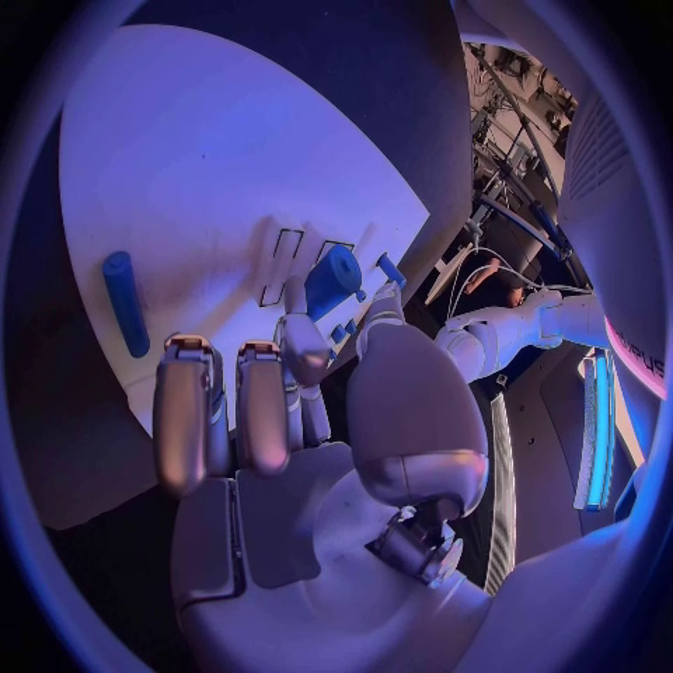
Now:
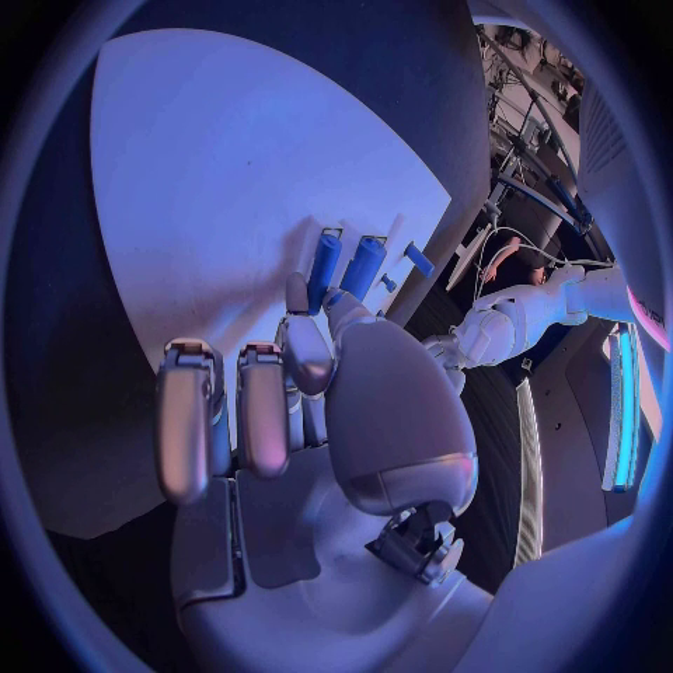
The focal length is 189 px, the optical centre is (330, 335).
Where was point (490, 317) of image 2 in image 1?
[459, 339]
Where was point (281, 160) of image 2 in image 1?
[239, 157]
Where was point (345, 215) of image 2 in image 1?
[311, 218]
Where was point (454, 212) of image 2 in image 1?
[432, 228]
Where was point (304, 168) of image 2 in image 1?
[265, 167]
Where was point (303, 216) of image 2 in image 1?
[262, 216]
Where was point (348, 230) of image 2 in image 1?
[311, 234]
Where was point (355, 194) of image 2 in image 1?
[321, 198]
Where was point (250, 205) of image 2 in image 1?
[205, 201]
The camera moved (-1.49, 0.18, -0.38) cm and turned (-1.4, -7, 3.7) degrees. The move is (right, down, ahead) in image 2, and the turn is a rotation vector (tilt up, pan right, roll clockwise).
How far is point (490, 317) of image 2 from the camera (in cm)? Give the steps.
In image 1: (459, 339)
Lens distortion: too large to triangulate
Estimated depth: about 28.4 cm
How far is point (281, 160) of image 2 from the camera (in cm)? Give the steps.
In image 1: (239, 157)
Lens distortion: too large to triangulate
Estimated depth: about 7.5 cm
